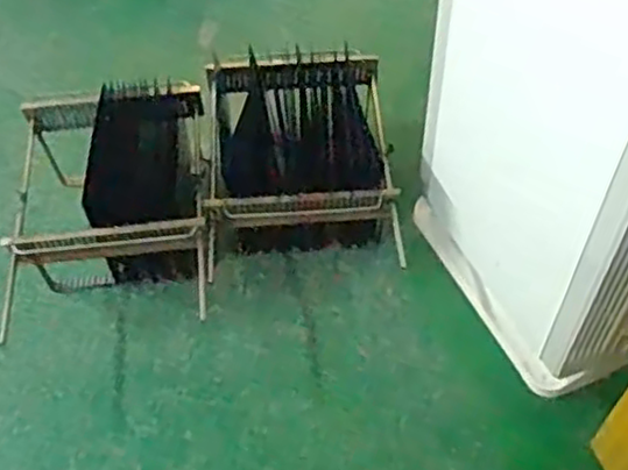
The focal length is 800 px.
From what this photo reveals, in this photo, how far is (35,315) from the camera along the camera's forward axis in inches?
72.75

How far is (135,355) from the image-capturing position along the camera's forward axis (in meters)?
1.841

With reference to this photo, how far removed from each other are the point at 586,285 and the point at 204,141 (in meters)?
0.951

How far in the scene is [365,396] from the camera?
1.796 meters

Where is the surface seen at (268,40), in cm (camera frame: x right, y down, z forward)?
(-14.0, -60.4, 247.1)

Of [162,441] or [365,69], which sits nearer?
[162,441]

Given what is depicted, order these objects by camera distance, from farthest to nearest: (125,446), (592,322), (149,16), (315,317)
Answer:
(149,16) → (315,317) → (125,446) → (592,322)

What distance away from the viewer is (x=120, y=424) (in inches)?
68.22

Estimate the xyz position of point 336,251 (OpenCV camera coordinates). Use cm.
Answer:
(5.6, 4.3, 201.2)

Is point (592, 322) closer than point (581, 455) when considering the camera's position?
Yes

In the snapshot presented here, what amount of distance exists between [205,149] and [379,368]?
0.658m

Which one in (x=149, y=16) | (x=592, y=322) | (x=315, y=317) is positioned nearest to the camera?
(x=592, y=322)

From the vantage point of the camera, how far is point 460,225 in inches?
70.96

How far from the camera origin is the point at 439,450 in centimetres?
172.9

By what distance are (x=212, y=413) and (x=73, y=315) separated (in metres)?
0.408

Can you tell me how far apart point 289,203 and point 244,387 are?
0.434 m

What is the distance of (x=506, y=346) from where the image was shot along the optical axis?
5.941 ft

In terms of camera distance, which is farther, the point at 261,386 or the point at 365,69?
the point at 365,69

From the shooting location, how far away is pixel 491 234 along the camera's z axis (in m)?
1.754

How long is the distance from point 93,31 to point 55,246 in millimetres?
876

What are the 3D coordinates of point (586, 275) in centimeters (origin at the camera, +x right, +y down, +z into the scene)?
(48.8, 7.2, 140.7)

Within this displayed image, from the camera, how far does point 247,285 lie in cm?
194.0

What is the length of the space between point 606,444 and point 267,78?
114.0cm
